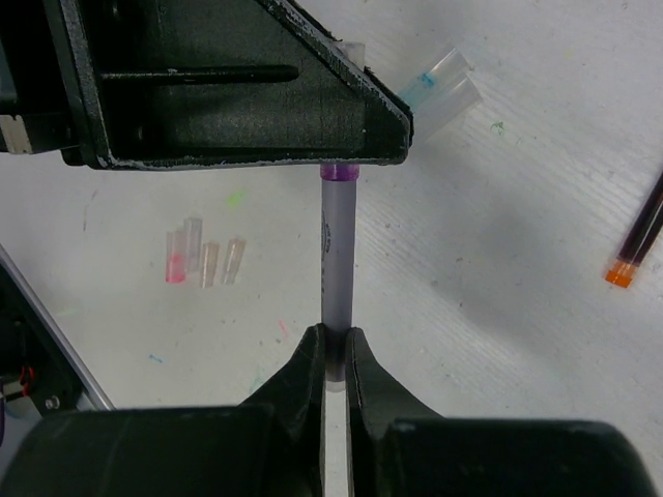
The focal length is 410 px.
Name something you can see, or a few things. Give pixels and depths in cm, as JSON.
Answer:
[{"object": "pen barrel", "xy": [339, 249], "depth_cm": 12.7}]

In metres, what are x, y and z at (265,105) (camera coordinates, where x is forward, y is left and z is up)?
(0.106, 0.019, 0.039)

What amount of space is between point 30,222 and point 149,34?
41.6 cm

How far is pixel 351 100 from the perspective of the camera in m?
0.10

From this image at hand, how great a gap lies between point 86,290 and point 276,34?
368 mm

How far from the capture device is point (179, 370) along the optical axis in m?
0.33

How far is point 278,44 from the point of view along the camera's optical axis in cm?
10.1

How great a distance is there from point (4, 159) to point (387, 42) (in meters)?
0.44

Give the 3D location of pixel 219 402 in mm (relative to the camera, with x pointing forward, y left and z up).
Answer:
(310, 92, -112)

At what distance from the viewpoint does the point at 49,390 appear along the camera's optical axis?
40.4 cm

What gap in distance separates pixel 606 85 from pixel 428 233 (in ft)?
0.34

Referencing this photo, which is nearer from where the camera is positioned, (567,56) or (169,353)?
(567,56)

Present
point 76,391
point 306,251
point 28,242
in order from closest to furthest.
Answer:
point 306,251, point 76,391, point 28,242

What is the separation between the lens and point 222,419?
0.03 meters

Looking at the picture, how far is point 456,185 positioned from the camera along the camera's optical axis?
21.3cm

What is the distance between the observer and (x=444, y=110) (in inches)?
8.34

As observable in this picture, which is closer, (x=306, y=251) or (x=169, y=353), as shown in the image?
(x=306, y=251)

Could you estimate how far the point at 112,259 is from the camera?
0.36 metres
